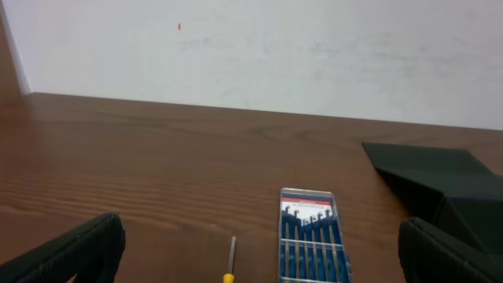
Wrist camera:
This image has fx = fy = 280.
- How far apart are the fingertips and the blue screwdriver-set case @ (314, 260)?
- I estimate 21.5 centimetres.
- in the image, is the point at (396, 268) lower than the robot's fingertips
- Yes.
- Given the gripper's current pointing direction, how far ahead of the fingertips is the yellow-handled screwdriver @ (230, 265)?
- 12.6 centimetres from the fingertips.
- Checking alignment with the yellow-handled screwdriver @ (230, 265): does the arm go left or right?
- Pretty sure it's left.
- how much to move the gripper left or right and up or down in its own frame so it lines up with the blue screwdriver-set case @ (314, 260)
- It's 5.2 centimetres right and 16.8 centimetres down.
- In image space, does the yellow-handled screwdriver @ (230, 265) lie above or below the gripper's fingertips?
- The yellow-handled screwdriver @ (230, 265) appears below the gripper's fingertips in the picture.
